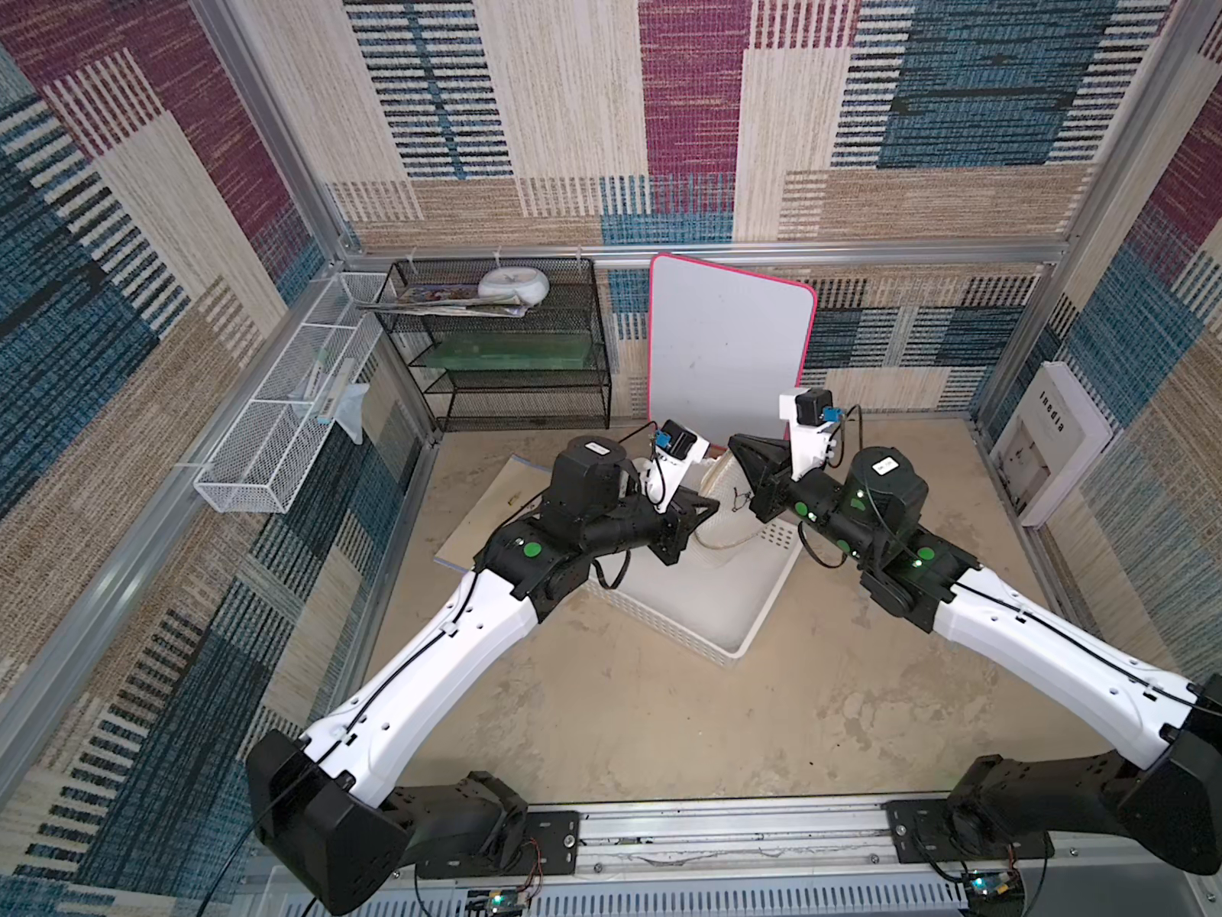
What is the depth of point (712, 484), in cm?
68.2
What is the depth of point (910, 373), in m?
1.20
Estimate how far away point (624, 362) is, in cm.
115.5
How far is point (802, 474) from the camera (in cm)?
60.8
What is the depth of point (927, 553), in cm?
55.5
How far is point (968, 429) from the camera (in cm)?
121.9
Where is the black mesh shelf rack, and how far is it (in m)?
(489, 349), 1.009 m
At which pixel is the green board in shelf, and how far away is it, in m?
(451, 351), 1.005 m
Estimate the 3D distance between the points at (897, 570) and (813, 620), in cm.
43.0
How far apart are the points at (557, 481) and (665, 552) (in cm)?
15.5
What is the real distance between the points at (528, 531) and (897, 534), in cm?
34.1
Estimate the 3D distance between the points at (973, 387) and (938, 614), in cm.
84.2
